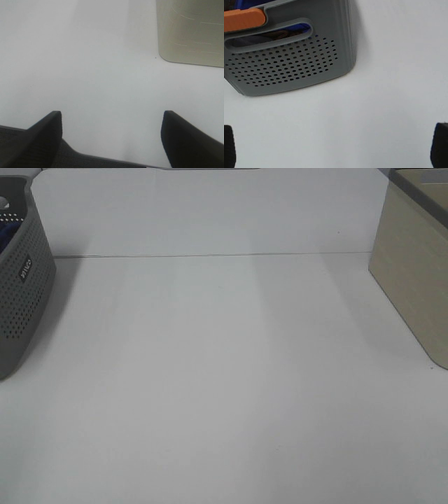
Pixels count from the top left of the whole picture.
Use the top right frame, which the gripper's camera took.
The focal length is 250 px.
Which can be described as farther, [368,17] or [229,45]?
[368,17]

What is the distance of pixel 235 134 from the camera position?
0.426 meters

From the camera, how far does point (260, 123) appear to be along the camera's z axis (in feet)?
1.413

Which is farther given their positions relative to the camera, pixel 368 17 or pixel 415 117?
pixel 368 17

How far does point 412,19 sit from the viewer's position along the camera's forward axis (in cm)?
52.0

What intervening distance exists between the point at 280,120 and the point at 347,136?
0.393ft

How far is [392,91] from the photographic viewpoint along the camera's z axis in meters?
0.424

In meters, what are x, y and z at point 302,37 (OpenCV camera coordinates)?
(-0.046, -0.064, 0.345)

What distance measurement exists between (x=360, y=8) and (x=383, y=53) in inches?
5.83

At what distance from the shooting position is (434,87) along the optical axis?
1.366 feet

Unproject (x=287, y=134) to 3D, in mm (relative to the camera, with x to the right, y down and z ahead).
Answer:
(-79, 82, 410)

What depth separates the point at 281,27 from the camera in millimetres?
321

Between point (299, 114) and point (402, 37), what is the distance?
24.9 cm

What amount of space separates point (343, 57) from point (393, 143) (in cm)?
15.7

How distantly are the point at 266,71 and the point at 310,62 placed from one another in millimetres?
73

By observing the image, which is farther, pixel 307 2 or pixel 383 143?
pixel 383 143

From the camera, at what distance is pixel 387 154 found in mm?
364

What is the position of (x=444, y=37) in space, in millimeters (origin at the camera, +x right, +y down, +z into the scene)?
(205, -89, 477)

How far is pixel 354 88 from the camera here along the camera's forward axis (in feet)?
1.445

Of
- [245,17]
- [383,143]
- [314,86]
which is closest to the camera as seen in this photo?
[245,17]

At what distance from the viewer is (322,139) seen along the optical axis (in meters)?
0.394

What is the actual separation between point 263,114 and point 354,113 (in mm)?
159

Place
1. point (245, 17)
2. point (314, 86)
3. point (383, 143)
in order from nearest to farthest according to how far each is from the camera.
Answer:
point (245, 17), point (383, 143), point (314, 86)
